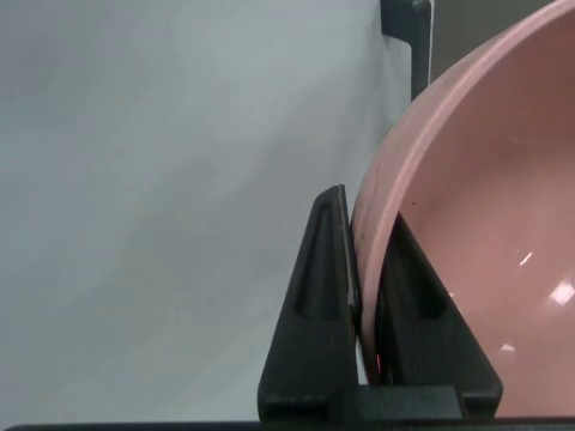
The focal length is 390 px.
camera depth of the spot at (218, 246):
198 mm
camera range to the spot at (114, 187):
147 mm
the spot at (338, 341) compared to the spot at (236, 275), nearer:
The spot at (338, 341)
